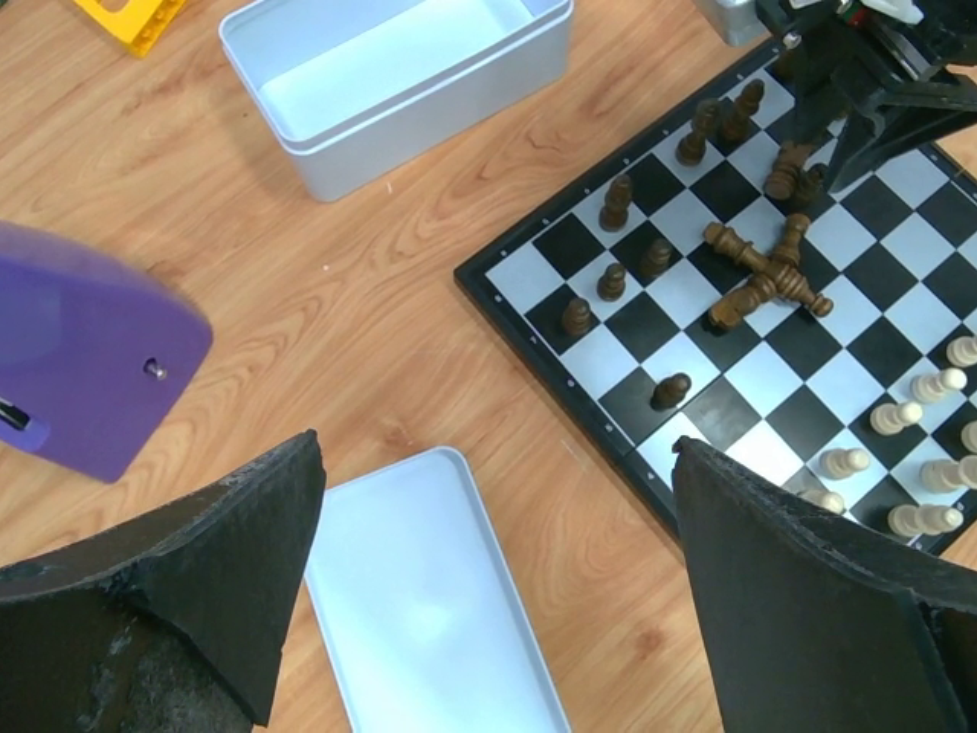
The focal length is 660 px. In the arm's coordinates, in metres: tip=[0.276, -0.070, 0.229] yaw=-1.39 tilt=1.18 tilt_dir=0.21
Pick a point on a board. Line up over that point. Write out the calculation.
Board: pixel (921, 255)
Going straight down, the gripper lands at: (519, 517)
Error right in the picture ~ 0.232 m
Error up in the picture ~ 0.150 m
Picture right, in the arm's axes = (cos(yaw), sin(yaw)) = (cos(-1.39), sin(-1.39)) = (0.180, -0.984)
Picture up, in the arm's axes = (-sin(yaw), cos(yaw)) = (0.984, 0.180)
Move = error right * picture right + error up * picture up = 0.232 * (0.180, -0.984) + 0.150 * (0.984, 0.180) = (0.189, -0.201) m
New position = tip + move = (0.276, -0.070) + (0.189, -0.201) = (0.465, -0.271) m
Length of the move = sqrt(0.189**2 + (-0.201)**2) = 0.276 m
Lined up before moving (within 0.02 m)? 0.276 >= 0.02, so no
